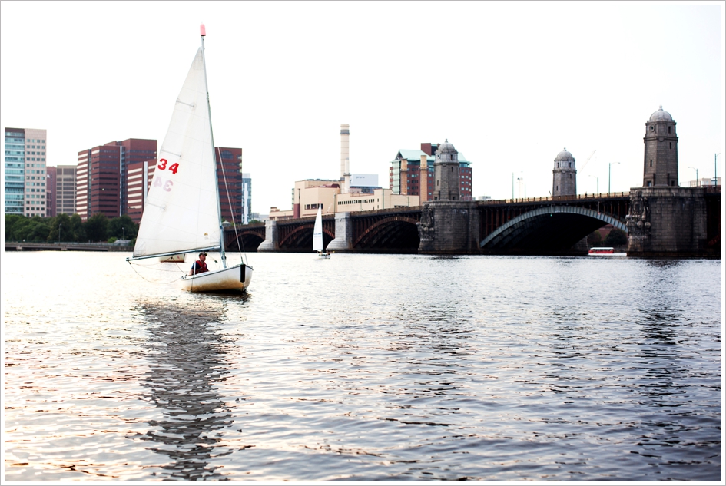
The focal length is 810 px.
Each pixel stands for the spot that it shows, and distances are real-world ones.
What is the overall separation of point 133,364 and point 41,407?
16.9ft

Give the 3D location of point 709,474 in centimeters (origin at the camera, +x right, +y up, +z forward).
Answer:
(518, -346, 1208)

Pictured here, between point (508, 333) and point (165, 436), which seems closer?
point (165, 436)

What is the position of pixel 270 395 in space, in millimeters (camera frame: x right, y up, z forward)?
(-1945, -3199, 16906)

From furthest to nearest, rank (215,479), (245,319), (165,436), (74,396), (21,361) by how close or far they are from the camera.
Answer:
1. (245,319)
2. (21,361)
3. (74,396)
4. (165,436)
5. (215,479)

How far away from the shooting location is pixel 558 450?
13.0m

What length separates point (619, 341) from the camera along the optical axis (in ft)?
86.0

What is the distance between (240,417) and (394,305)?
2584 centimetres

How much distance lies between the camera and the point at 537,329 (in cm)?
2945

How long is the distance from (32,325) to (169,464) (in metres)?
20.8

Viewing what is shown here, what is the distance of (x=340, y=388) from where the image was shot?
58.2ft

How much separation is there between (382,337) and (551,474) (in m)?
15.3

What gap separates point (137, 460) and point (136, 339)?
47.2 feet

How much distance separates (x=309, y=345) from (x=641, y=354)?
9681 mm

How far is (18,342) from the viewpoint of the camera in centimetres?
2569

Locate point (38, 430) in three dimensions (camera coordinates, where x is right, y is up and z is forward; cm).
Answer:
(-568, -328, 1416)

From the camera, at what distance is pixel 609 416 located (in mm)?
15352

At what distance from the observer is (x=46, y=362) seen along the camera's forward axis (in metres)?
21.4

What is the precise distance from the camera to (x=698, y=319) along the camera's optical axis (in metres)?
33.5

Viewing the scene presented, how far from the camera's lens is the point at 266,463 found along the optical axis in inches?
481

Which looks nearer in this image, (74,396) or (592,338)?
(74,396)

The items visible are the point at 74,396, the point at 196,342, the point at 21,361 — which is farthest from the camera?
the point at 196,342
